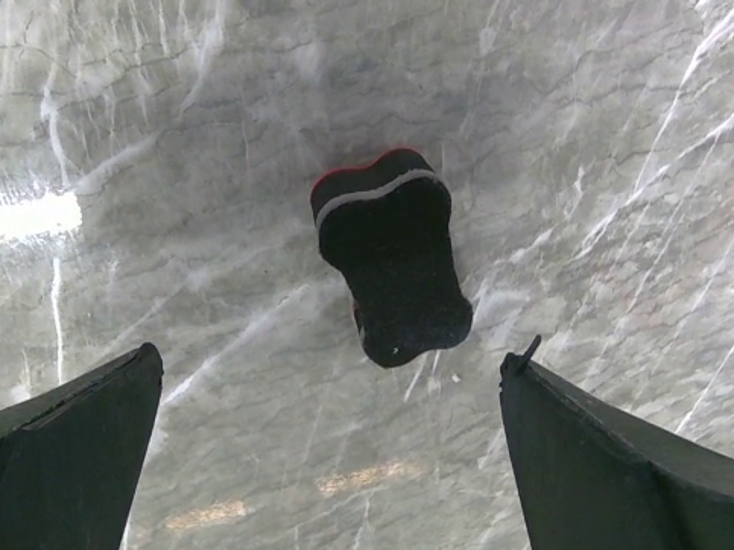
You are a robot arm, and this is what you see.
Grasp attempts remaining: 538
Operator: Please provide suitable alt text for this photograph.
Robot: A dark object with a narrowed middle lies between two gripper fingers, as seen from above.
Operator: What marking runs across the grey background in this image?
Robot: White, marble-like veins
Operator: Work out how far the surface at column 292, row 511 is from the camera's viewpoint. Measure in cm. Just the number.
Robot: 25.5
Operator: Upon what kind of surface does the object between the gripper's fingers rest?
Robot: It rests on a polished, stone-like surface.
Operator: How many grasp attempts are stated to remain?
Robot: There are 538 grasp attempts remaining.
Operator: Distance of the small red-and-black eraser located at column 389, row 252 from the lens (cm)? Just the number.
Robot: 17.5
